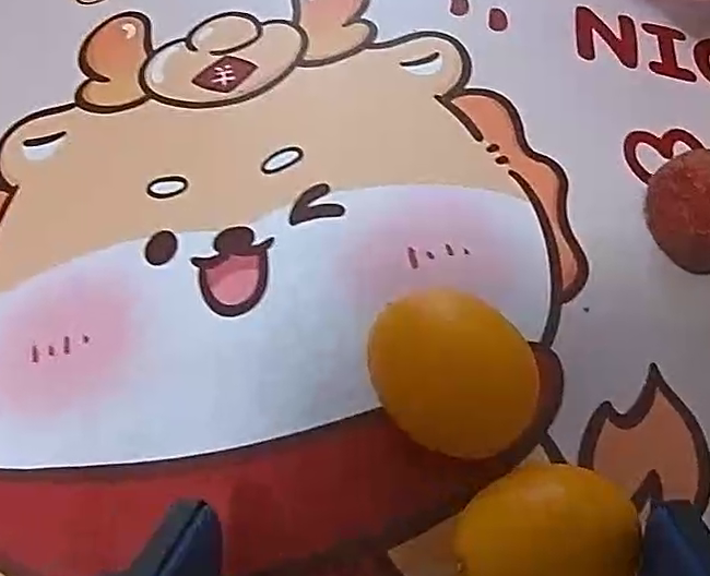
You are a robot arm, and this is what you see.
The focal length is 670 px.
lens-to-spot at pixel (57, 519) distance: 0.13 m
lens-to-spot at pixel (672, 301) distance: 0.16 m
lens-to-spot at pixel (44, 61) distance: 0.21 m
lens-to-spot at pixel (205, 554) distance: 0.10 m
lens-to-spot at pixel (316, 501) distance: 0.14 m
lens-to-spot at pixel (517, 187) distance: 0.18 m
